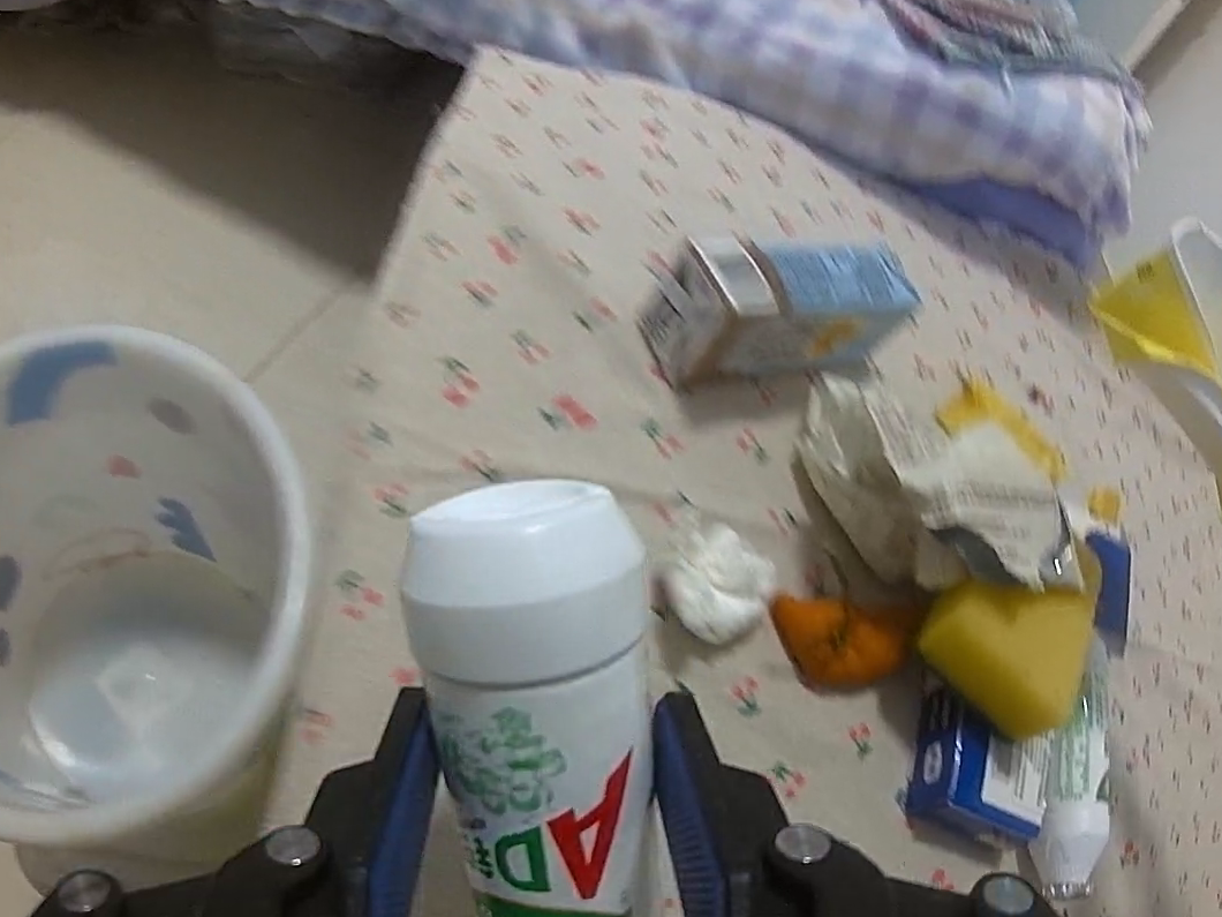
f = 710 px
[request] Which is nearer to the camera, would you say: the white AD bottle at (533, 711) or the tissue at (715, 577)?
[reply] the white AD bottle
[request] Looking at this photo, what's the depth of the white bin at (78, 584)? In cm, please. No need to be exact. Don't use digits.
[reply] thirty-four centimetres
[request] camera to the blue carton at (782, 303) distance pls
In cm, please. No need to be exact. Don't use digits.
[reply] twenty-three centimetres
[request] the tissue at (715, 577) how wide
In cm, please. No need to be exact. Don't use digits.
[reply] four centimetres
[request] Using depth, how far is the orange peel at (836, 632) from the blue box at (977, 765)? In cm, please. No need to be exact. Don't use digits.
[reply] seven centimetres
